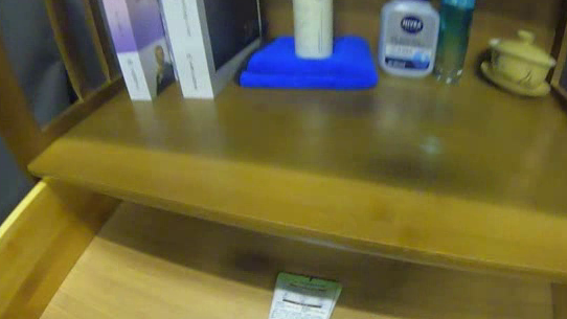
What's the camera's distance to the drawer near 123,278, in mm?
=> 288
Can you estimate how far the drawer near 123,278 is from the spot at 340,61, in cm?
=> 32.4
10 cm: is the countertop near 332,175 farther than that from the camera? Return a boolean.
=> True
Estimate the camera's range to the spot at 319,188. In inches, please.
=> 8.3
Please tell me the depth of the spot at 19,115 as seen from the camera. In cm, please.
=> 23.8
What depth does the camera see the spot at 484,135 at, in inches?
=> 10.0
